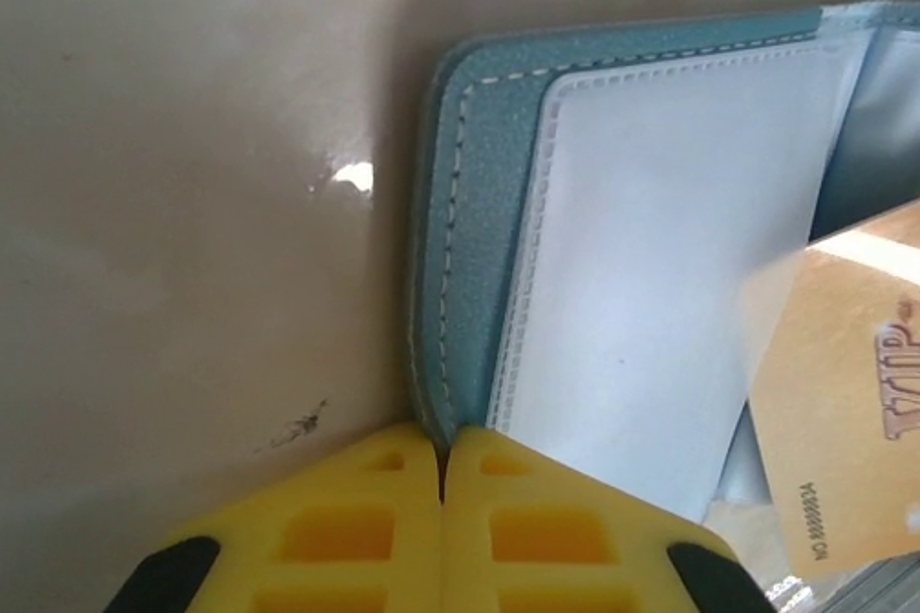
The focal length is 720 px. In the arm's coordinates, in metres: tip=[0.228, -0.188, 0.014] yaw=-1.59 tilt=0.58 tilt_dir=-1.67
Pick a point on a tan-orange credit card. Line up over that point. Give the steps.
Tan-orange credit card: pixel (908, 379)
Spot straight below the gripper: (430, 447)
Offset right in the image ≈ 0.080 m
Offset up in the image ≈ -0.008 m, after correcting for the viewing angle (in raw pixels, the point is above the landing spot)
Image right, in the arm's axes = (cos(yaw), sin(yaw)) = (cos(-1.59), sin(-1.59)) = (-0.019, -1.000)
Image up, in the arm's axes = (-sin(yaw), cos(yaw)) = (1.000, -0.019)
Move = offset right × image right + offset up × image up = 0.080 × (-0.019, -1.000) + (-0.008) × (1.000, -0.019) = (-0.010, -0.080) m
Goal = tip + move = (0.228, -0.188) + (-0.010, -0.080) = (0.218, -0.268) m
Distance to move = √((-0.010)² + (-0.080)²) = 0.081 m
Lined up before moving (within 0.02 m)? 0.081 ≥ 0.02, so no
